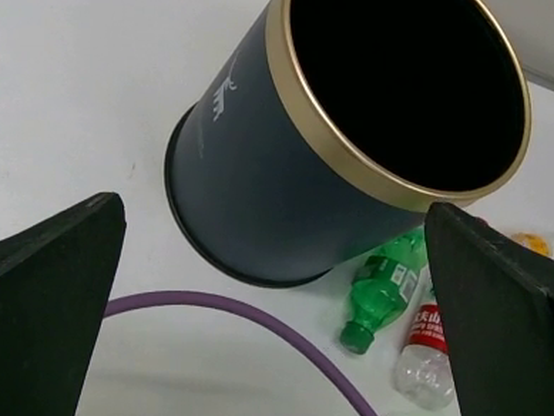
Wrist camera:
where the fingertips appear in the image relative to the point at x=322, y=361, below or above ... above
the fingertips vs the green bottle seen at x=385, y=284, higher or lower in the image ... higher
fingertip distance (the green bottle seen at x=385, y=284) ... 0.446 meters
